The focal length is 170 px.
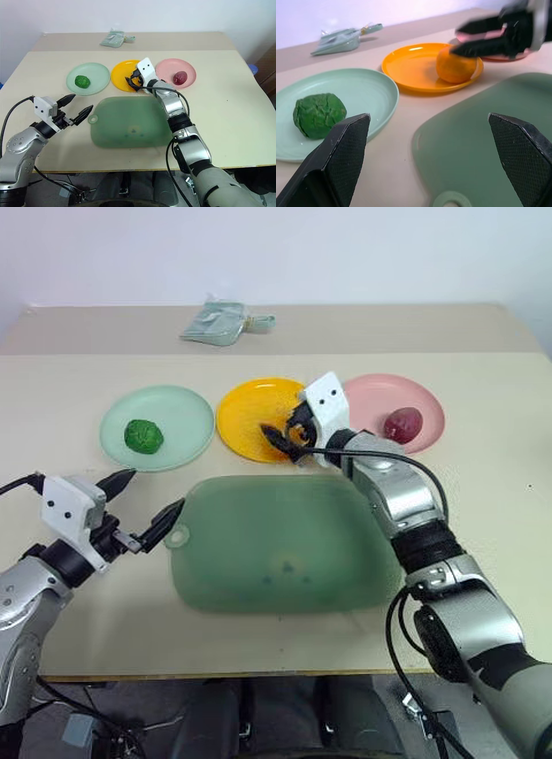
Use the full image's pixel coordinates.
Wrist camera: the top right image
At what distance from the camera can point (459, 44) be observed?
0.839 ft

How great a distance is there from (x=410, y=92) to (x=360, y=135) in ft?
0.701

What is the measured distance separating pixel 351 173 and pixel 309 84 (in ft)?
0.935

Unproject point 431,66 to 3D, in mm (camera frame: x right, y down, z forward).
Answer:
(36, -79, 360)

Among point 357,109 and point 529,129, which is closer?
point 529,129

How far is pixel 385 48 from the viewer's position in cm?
46.6

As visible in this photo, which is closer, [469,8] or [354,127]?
[354,127]

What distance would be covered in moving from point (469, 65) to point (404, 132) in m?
0.153

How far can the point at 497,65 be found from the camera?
358 mm

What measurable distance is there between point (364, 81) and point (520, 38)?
0.251m

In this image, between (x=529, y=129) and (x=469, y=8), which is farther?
(x=469, y=8)

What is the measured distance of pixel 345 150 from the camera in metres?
0.069

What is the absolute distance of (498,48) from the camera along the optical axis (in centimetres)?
22.7

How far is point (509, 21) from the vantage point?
0.223 meters

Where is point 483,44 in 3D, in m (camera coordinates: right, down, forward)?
(0.095, -0.082, 0.231)

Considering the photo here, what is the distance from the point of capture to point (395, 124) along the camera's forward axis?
0.767 feet

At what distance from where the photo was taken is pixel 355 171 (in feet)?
0.253

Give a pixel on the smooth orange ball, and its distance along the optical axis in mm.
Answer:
[455, 65], 274 mm
